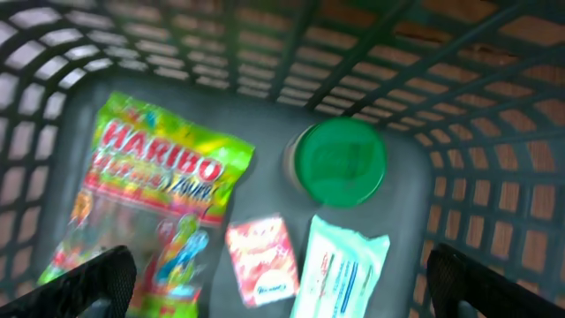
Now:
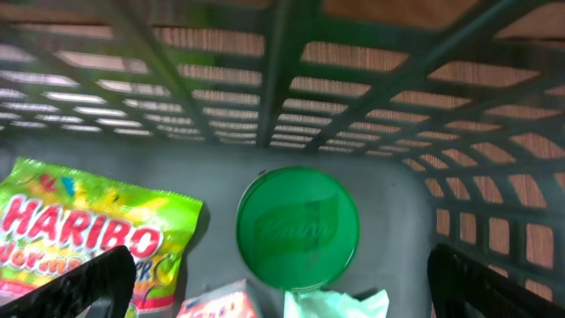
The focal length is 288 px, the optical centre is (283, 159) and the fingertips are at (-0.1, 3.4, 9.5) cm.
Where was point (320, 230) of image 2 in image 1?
[358, 165]
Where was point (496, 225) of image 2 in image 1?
[480, 185]
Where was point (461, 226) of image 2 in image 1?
[453, 189]
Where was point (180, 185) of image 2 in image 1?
[237, 132]
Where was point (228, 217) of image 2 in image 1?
[272, 163]
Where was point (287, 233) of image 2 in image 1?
[335, 162]
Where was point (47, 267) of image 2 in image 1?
[136, 175]
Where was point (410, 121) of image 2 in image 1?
[435, 92]
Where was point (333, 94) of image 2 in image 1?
[392, 61]
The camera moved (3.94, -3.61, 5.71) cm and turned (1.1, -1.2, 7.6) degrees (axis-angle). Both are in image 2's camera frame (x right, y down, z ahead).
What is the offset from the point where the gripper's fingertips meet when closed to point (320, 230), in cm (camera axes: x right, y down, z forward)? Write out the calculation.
In image 1: (358, 165)
Lens distortion: small
Without the rotation = (358, 165) rotated by (-1.1, 1.2, -7.6) degrees = (365, 160)
Shift in y = 160 − 230 = -70 px
Pixels from centre = 160 − 159 = 1 px
Depth = (focal length × move down − pixels from centre × move ahead) / shift = (288 × (-3.61) − 1 × 5.71) / (-70) = (-1039.68 − 5.71) / (-70) = -1045.39 / (-70) = 14.9 cm
Right of the camera = (x − centre x) × depth / focal length = (320 − 283) × 14.9 / 288 = 1.9 cm
Down from the camera = (y − centre y) × depth / focal length = (230 − 159) × 14.9 / 288 = 3.7 cm
Offset = (right, down, depth) − fingertips = (1.9, 3.7, 14.9) − (-0.1, 3.4, 9.5) = (2.0, 0.3, 5.4) cm
Would the fingertips close on that exact spot? no
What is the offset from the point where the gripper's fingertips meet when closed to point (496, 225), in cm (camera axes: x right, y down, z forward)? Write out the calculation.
In image 1: (480, 185)
Lens distortion: small
Without the rotation = (480, 185) rotated by (-1.1, 1.2, -7.6) degrees = (491, 164)
Shift in y = 164 − 225 = -61 px
Pixels from centre = 164 − 159 = 5 px
Depth = (focal length × move down − pixels from centre × move ahead) / shift = (288 × (-3.61) − 5 × 5.71) / (-61) = (-1039.68 − 28.55) / (-61) = -1068.23 / (-61) = 17.5 cm
Right of the camera ≈ 13.2 cm
Down from the camera ≈ 4.1 cm
Offset = (right, down, depth) − fingertips = (13.2, 4.1, 17.5) − (-0.1, 3.4, 9.5) = (13.3, 0.7, 8.0) cm
Would the fingertips close on that exact spot? no
